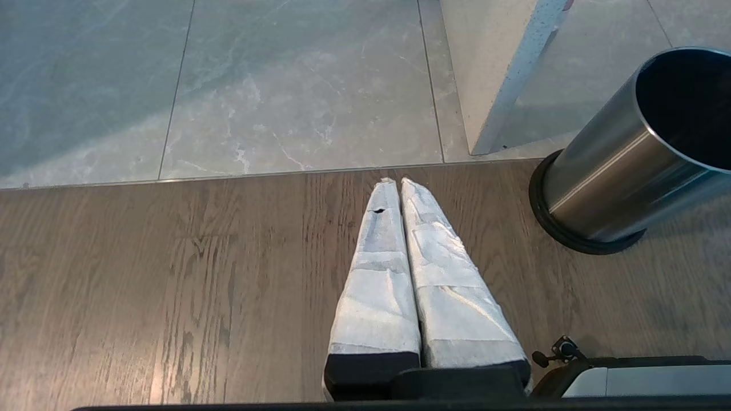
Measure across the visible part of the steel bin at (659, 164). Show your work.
Real size ~ 17.8 cm
Opposite edges: (603, 106), (694, 201)
Size in the image = sqrt((694 - 603)**2 + (201 - 106)**2) = 132 px
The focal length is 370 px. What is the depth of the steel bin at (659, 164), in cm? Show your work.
Depth = focal length * real size / size in the image = 370 * 17.8 / 132 = 49.9 cm
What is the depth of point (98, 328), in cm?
66.7
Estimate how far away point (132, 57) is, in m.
0.932
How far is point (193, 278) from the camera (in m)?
0.700
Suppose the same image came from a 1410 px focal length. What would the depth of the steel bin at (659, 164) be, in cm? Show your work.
Depth = focal length * real size / size in the image = 1410 * 17.8 / 132 = 190.1 cm
